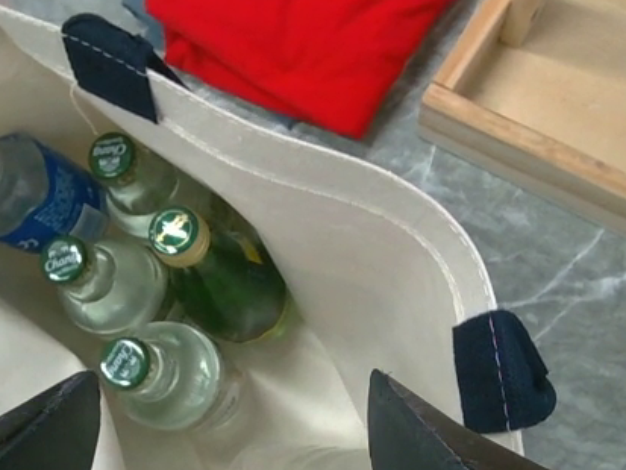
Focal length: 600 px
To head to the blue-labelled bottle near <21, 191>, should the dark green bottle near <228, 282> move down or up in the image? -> up
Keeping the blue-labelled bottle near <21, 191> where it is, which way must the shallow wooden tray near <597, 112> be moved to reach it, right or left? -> left
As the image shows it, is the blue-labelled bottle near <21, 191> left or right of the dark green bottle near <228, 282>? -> left
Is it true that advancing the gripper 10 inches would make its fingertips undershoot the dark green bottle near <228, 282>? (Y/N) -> N
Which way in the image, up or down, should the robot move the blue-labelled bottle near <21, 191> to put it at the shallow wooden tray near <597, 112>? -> up
